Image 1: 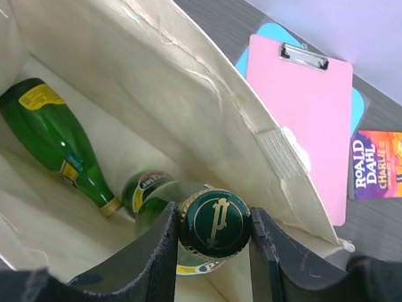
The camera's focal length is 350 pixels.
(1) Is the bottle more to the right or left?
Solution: Left.
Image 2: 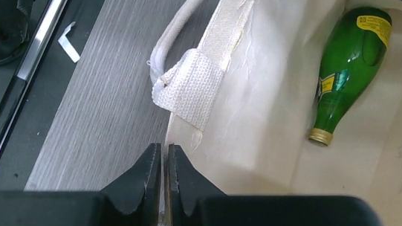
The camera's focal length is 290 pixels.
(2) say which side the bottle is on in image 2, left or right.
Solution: Right.
